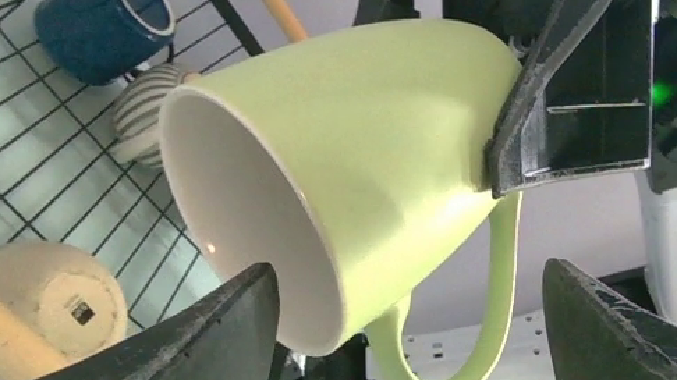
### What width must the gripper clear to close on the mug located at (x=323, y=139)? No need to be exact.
Around 11 cm

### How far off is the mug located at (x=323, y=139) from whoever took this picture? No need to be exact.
Around 14 cm

